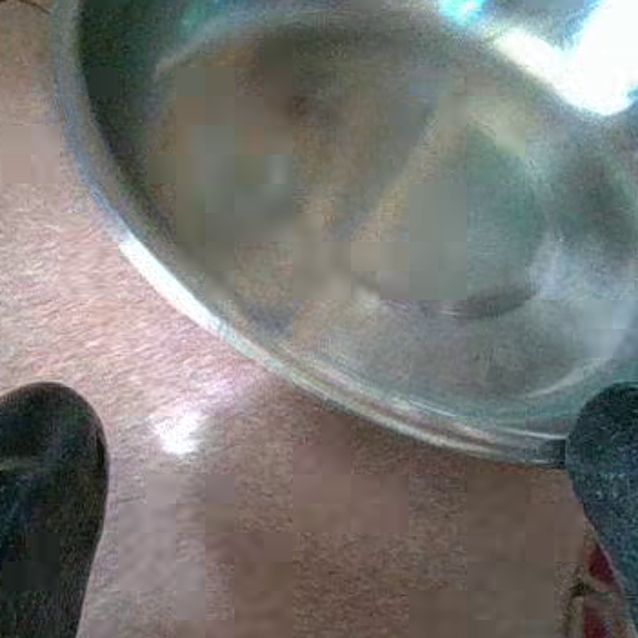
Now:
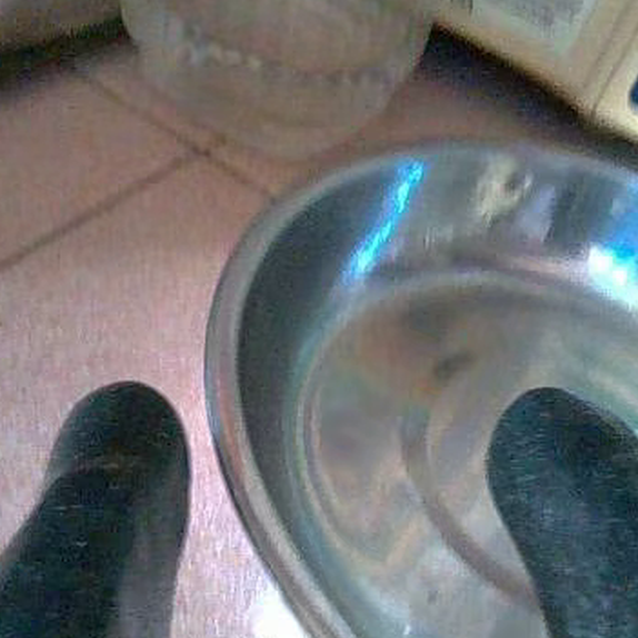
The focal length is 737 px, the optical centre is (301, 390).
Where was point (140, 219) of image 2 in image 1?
out of view
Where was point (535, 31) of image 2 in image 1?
out of view
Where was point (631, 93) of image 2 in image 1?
out of view
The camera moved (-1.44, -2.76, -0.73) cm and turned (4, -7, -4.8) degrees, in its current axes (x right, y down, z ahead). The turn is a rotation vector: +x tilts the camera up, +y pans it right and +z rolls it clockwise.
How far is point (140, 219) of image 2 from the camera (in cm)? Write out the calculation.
Same point in image 1: out of view, so can't triangulate
Depth by eye: about 20.0 cm
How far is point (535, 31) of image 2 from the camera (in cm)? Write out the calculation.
Same point in image 1: out of view, so can't triangulate
Depth by eye: about 21.6 cm
